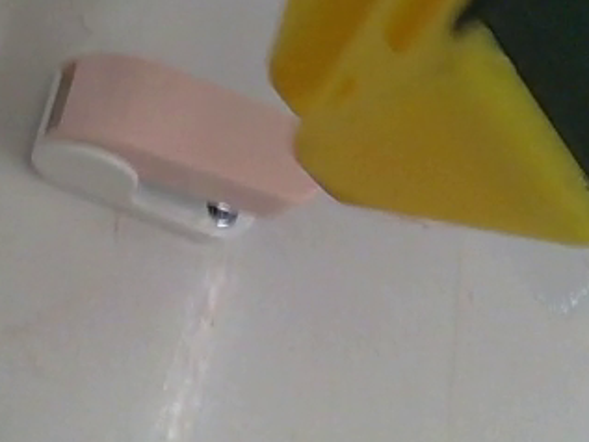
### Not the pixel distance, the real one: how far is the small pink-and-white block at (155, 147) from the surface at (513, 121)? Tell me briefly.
The distance from the small pink-and-white block at (155, 147) to the surface at (513, 121) is 0.094 meters.

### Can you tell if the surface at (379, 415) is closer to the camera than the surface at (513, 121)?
No

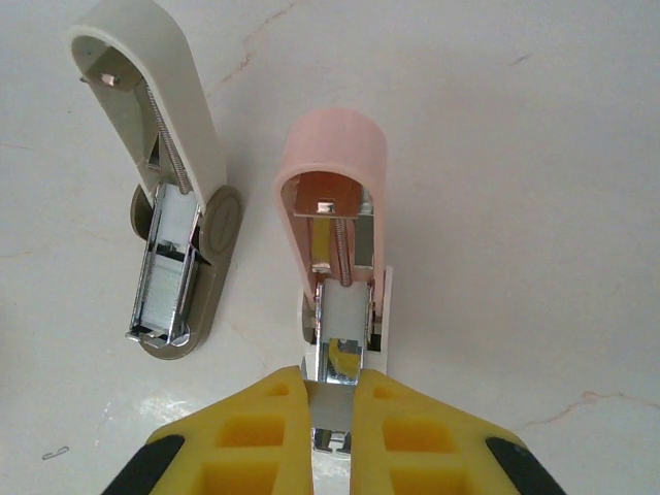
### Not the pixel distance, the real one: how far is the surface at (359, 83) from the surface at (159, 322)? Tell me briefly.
The distance from the surface at (359, 83) to the surface at (159, 322) is 0.107 meters.

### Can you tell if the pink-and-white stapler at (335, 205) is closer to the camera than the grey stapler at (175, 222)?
Yes

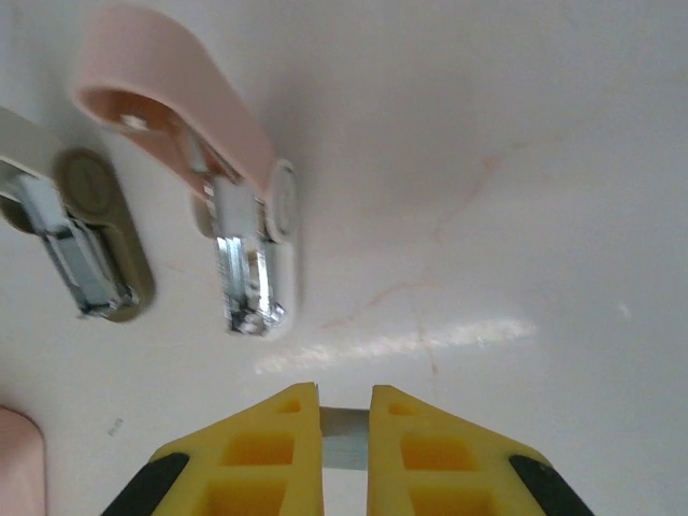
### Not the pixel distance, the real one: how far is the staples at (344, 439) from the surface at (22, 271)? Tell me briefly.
The distance from the staples at (344, 439) to the surface at (22, 271) is 0.162 meters.

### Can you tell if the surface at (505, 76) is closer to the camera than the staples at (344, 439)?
No

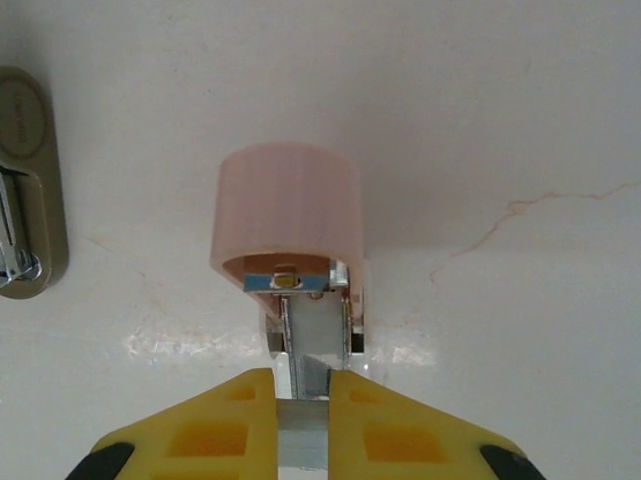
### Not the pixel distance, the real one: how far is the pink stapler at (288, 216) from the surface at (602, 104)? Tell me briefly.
The distance from the pink stapler at (288, 216) to the surface at (602, 104) is 0.096 meters.

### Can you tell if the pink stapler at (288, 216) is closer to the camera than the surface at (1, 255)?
Yes

